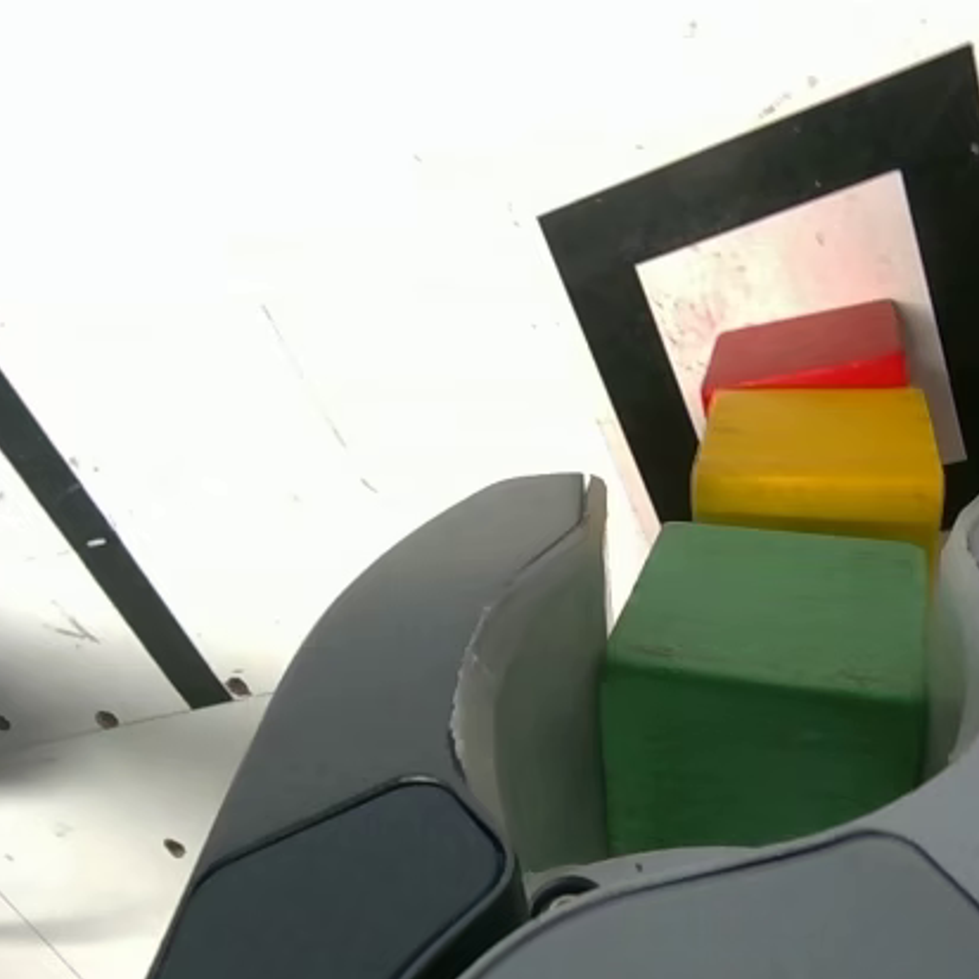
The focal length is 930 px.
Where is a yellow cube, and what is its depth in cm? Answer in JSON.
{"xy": [792, 461], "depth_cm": 15.8}
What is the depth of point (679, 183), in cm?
20.6
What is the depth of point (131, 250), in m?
0.241
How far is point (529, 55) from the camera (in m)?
0.199
